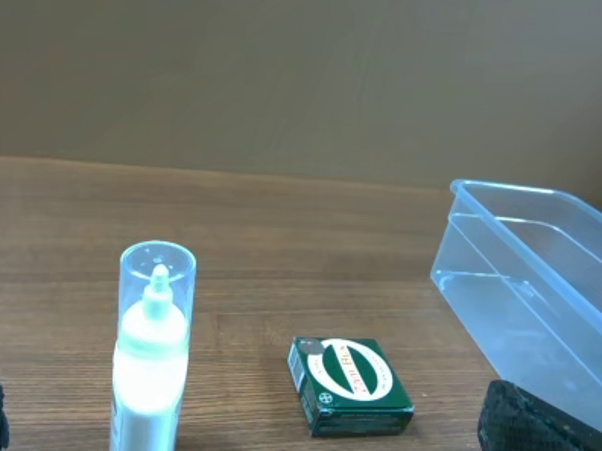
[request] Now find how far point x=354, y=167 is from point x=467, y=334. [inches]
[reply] Measured point to point, point x=467, y=334 and point x=354, y=167 are 12.0 inches apart.
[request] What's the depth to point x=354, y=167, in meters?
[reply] The z-distance from the camera to point x=354, y=167 is 0.678 meters.
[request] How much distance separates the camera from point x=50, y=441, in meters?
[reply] The range from the camera to point x=50, y=441 is 0.256 meters.
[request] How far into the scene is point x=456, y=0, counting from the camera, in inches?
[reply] Point x=456, y=0 has a depth from the camera of 23.5 inches.
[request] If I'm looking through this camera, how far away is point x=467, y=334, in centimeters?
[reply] The distance from the camera to point x=467, y=334 is 43.4 centimeters.
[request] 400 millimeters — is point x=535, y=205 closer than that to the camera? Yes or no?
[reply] No.
